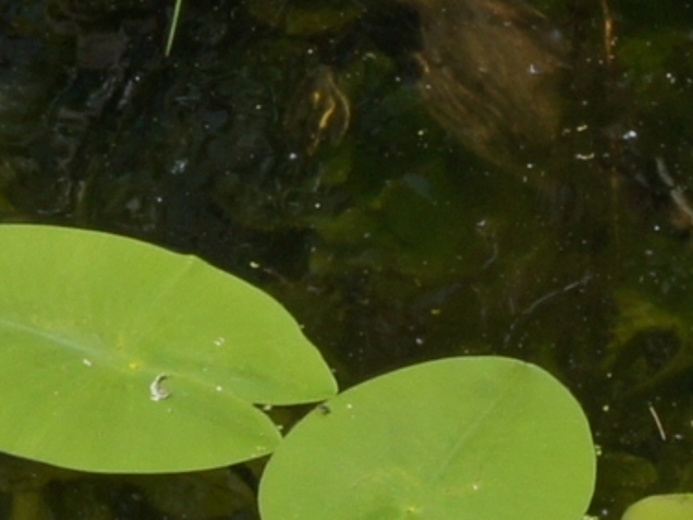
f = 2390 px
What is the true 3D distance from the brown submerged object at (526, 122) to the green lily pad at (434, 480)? Around 0.24 metres.
